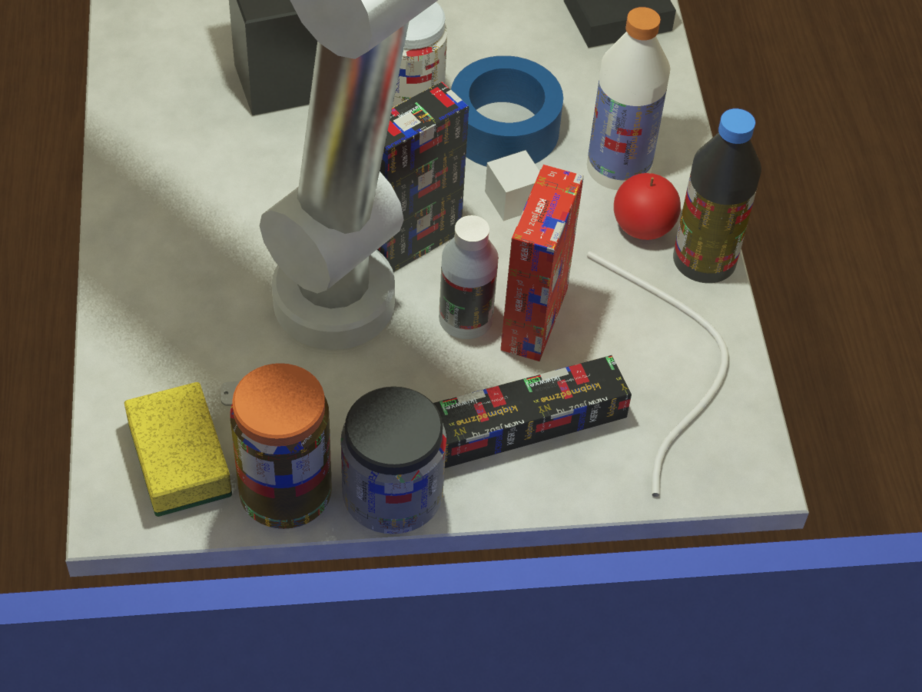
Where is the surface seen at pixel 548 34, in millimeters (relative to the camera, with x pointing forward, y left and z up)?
(1829, -93, 332)

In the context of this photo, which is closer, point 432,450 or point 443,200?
point 432,450

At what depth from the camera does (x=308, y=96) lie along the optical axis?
68.54 inches

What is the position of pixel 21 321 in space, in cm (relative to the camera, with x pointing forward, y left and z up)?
(274.3, 70.3, 4.0)

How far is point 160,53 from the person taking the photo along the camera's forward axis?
1788 millimetres

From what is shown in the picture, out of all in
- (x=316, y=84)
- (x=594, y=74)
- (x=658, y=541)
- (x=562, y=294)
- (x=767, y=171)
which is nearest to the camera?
(x=316, y=84)

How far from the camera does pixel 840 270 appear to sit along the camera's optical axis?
2877 millimetres

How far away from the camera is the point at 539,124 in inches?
66.21

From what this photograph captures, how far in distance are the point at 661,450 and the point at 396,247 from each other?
0.313 meters

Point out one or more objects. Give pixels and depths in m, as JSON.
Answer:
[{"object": "bottle", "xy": [468, 280], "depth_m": 1.511}, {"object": "jar", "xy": [281, 445], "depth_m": 1.349}]

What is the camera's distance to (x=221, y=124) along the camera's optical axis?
1.730 meters

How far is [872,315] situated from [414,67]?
4.615 feet

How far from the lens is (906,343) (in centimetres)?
278.9

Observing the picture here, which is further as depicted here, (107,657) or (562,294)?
(562,294)

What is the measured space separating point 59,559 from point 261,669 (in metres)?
1.497

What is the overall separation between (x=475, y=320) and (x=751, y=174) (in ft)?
0.918

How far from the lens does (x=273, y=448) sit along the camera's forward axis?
1.353m

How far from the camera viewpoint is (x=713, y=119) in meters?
3.077
